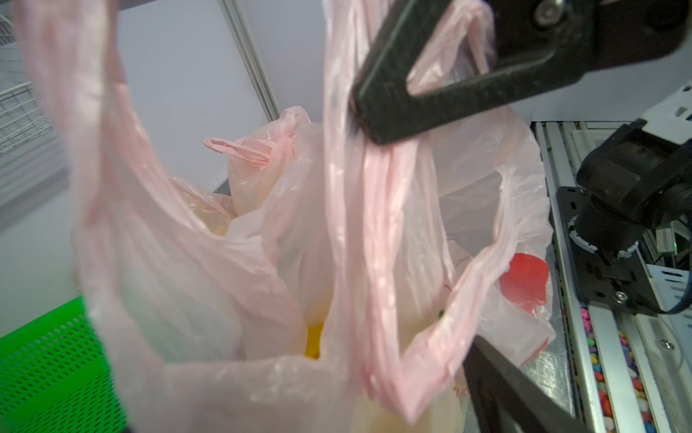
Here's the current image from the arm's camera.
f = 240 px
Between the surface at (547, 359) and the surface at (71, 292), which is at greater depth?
surface at (71, 292)

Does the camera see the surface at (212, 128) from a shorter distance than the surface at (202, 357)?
No

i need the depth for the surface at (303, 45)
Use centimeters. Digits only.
63.3

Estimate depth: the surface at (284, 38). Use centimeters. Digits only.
64.1

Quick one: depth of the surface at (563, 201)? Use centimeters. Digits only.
38.5

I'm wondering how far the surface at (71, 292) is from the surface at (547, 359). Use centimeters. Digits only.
73.6

